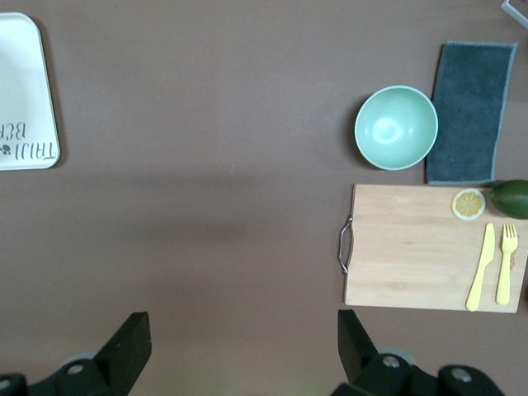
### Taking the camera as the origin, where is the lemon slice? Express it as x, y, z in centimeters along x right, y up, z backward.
(36.4, -0.9, -57.0)

